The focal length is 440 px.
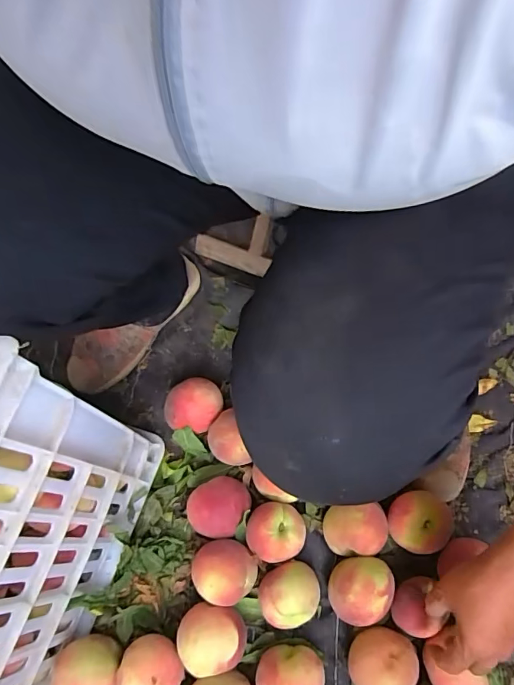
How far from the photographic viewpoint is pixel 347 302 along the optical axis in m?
0.211

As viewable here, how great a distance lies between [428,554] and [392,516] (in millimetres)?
59

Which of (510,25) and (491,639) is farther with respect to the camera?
(491,639)

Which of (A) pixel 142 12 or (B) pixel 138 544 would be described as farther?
(B) pixel 138 544

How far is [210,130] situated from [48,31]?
2.97 inches

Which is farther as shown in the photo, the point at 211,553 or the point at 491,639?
the point at 211,553

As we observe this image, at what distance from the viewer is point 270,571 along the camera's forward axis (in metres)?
0.479

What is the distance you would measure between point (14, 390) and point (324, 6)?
31.9 centimetres

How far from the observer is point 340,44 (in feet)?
0.515

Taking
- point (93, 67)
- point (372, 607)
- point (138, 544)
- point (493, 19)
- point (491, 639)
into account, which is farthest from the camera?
point (138, 544)

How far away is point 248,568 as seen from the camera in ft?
1.566

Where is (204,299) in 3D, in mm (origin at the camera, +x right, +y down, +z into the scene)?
(-77, -59, 717)

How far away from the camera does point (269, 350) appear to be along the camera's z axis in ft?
0.693

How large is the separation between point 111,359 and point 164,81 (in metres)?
0.515

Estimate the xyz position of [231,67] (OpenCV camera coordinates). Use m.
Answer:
(-0.007, -0.095, 0.177)

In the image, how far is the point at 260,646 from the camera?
1.564ft

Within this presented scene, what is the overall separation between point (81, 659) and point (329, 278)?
1.635ft

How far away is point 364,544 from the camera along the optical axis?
457mm

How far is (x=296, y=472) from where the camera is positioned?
0.206 m

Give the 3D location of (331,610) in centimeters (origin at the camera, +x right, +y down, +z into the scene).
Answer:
(8.8, 32.3, 47.9)

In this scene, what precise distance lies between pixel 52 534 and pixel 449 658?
39.5 centimetres

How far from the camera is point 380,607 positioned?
429 millimetres

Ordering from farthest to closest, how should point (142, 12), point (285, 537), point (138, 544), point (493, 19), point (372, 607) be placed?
point (138, 544) > point (285, 537) > point (372, 607) > point (142, 12) > point (493, 19)
